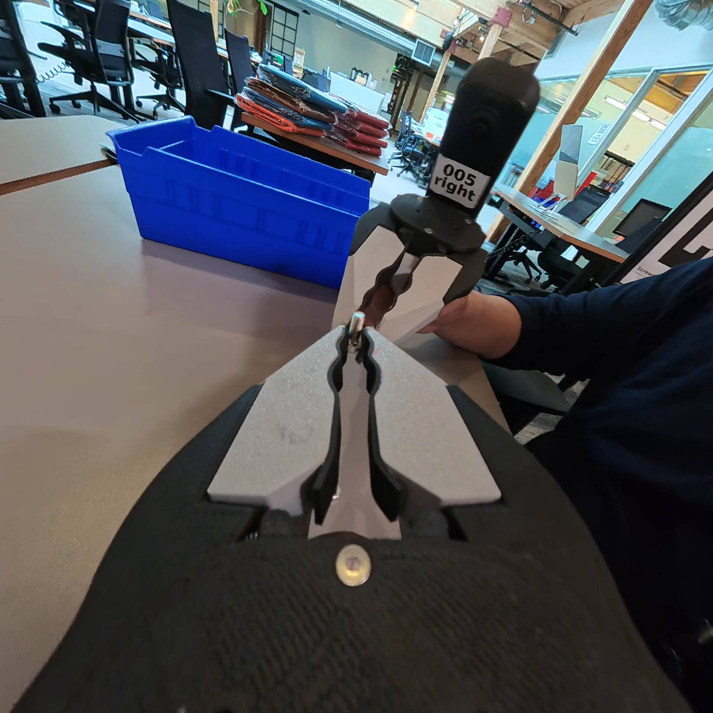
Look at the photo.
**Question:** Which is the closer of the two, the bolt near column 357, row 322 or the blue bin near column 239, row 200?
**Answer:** bolt

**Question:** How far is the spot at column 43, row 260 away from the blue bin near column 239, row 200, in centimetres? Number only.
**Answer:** 18.7

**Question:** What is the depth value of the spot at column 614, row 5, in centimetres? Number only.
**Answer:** 404.6

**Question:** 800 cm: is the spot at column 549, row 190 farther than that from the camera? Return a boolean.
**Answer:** False

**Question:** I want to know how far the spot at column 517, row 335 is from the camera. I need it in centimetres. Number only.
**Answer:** 38.6

